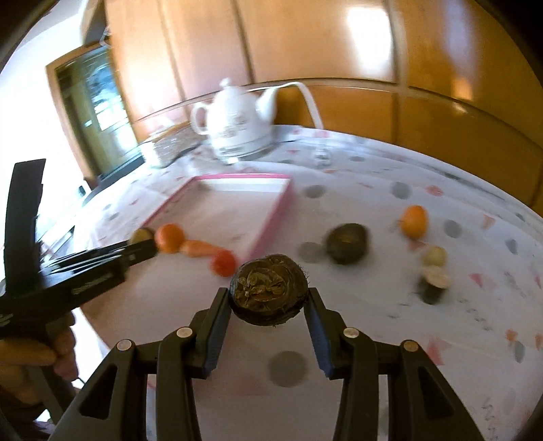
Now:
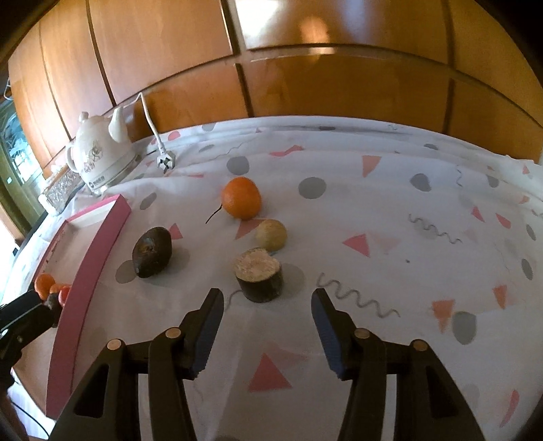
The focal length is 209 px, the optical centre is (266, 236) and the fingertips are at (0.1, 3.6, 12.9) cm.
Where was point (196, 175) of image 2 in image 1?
[365, 185]
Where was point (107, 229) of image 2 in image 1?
[283, 205]
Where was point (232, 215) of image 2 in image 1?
[405, 232]
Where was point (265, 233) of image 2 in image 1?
[439, 256]
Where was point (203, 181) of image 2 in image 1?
[372, 192]
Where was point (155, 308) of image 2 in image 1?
[349, 292]
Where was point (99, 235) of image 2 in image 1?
[278, 209]
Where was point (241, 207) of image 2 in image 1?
[417, 229]
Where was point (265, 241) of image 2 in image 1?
[439, 262]
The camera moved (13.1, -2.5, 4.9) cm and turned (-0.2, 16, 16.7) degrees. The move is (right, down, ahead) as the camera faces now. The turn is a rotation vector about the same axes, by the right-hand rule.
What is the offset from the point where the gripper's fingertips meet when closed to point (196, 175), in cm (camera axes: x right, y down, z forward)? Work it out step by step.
Match in image 1: (365, 185)
Lens distortion: too large to triangulate
Estimated depth ≈ 26.1 cm
Right of the camera ≈ -9.4 cm
Down from the camera ≈ -8.2 cm
Offset = (right, down, depth) - fingertips = (-9.4, -8.2, 26.1) - (0.1, 3.6, 12.9) = (-9.5, -11.8, 13.2) cm
Between the fingers? no
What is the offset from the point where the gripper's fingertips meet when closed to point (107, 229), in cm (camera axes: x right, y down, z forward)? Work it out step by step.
Match in image 1: (283, 205)
Lens distortion: too large to triangulate
Estimated depth ≈ 20.3 cm
Right of the camera ≈ -19.7 cm
Down from the camera ≈ -0.9 cm
Offset = (right, down, depth) - fingertips = (-19.7, -0.9, 20.3) - (0.1, 3.6, 12.9) = (-19.8, -4.5, 7.4) cm
Between the fingers? no
